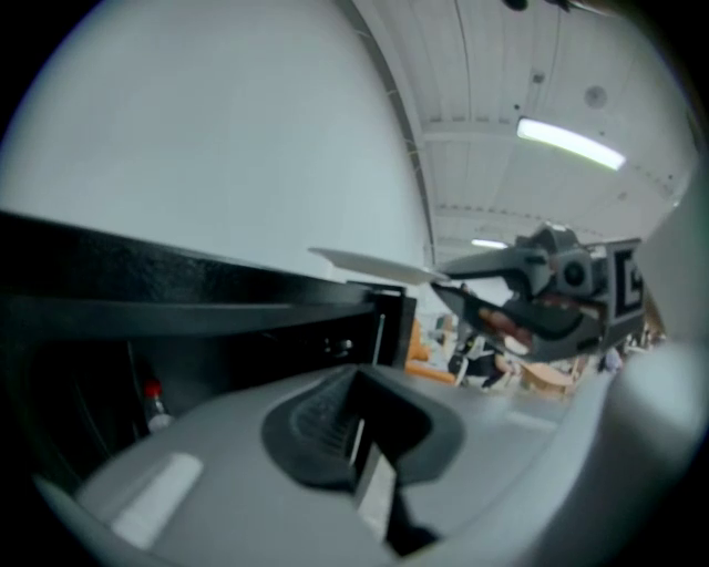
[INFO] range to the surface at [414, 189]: 2.05 meters
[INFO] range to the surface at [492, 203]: 2.33 meters
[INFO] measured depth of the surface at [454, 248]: 4.54 meters
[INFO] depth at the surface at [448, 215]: 2.95 meters
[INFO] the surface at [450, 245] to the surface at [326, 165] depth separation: 3.84 meters
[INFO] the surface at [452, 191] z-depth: 2.37 meters
